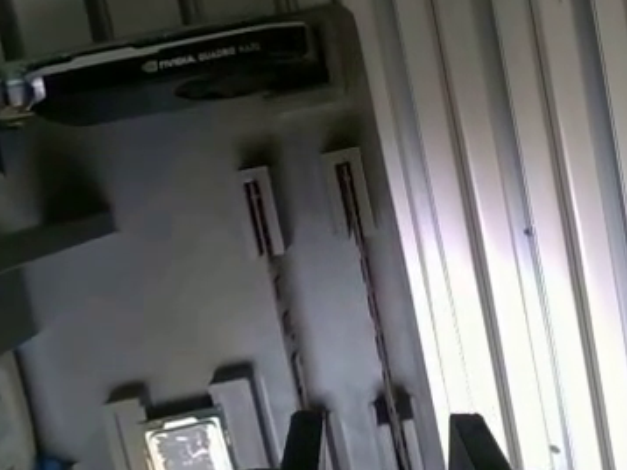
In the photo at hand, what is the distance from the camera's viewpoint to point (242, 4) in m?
0.281

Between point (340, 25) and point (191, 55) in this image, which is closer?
point (191, 55)

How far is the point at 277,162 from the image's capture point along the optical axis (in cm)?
28.5

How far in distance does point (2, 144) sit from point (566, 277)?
0.243m

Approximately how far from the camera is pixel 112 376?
0.301 metres

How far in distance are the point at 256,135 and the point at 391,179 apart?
0.191 ft

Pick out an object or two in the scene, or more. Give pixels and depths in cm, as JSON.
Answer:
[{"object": "ram", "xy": [370, 316], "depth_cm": 29.1}, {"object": "square silver processor chip", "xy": [184, 455], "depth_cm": 29.4}]

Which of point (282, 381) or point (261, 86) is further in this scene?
point (282, 381)

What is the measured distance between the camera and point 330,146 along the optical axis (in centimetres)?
28.3

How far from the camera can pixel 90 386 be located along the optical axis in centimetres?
30.2

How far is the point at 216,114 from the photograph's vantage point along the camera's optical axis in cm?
28.3

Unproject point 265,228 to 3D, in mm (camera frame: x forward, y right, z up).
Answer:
(271, -18, 3)

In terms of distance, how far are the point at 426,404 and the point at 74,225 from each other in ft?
0.528

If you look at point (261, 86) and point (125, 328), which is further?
point (125, 328)

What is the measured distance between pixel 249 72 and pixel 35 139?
116 millimetres

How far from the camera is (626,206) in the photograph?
0.933 feet

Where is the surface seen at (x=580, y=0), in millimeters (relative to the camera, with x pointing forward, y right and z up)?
(274, 109, 95)

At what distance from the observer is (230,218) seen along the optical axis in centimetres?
28.8
